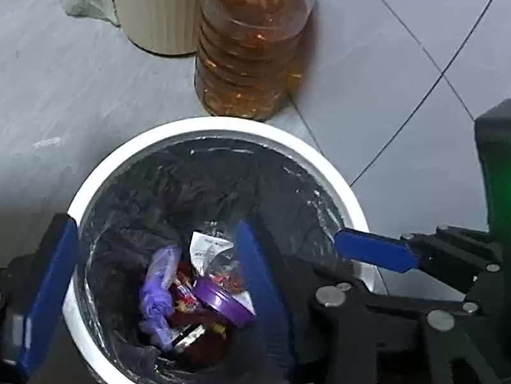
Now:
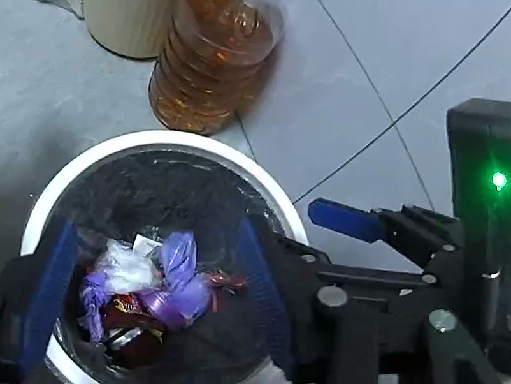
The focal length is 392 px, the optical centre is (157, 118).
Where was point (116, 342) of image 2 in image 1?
[180, 344]
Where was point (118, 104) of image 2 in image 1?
[166, 104]
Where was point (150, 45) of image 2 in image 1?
[189, 40]
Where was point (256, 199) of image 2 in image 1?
[304, 178]
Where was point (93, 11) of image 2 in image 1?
[126, 16]
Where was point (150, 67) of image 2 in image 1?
[192, 62]
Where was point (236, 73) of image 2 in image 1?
[276, 50]
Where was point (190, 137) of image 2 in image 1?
[229, 121]
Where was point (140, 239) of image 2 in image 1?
[197, 236]
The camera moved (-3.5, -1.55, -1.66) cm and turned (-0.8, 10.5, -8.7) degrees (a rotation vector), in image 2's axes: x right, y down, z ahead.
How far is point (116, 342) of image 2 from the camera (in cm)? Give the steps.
Same point in image 1: (180, 344)
Lens distortion: too large to triangulate
Depth by eye ≈ 38.4 cm
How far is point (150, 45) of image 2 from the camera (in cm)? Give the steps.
Same point in image 1: (189, 40)
Lens distortion: small
Corrected for the turn = (189, 40) rotated by (0.8, -10.5, 8.7) degrees = (129, 35)
Shift in x = 129 − 150 = -21 px
Pixels from centre = 129 − 157 = -28 px
Depth = (focal length × move right − pixels from centre × move ahead) ÷ shift = (392 × (-3.5) − (-28) × (-1.66)) ÷ (-21) = (-1372 − 46.48) ÷ (-21) = -1418.48 ÷ (-21) = 67.5 cm
